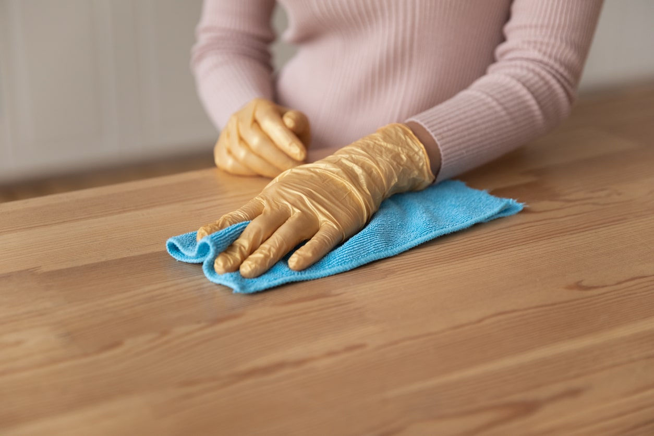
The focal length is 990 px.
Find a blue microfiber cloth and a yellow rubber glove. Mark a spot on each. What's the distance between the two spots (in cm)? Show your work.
Blue microfiber cloth: pixel (362, 245), depth ≈ 84.8 cm
Yellow rubber glove: pixel (323, 202), depth ≈ 88.3 cm
Offset in the image plane ≈ 5.1 cm
Depth offset = 88.3 - 84.8 = 3.5 cm
Distance = √(offset in the image plane² + depth offset²) = √(5.1² + 3.5²) = 6.2 cm
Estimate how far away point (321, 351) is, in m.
0.730
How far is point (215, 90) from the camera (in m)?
1.213
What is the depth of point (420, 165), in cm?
97.1
